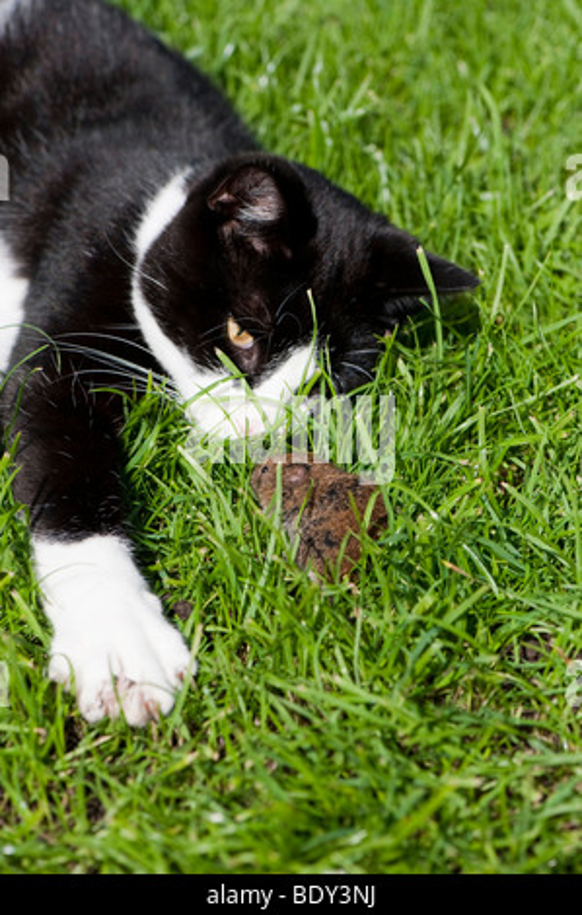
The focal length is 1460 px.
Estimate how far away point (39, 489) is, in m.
0.479
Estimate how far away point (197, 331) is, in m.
0.509
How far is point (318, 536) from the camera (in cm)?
46.0
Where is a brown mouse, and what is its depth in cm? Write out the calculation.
Location: (320, 509)
Edges: (265, 462), (359, 546)
Apparent span = sqrt((359 - 265)^2 + (546 - 462)^2) = 126 px
Actual span: about 4.0 cm
Depth = focal length * actual span / apparent span = 1460 * 4.0 / 126 = 46.3 cm
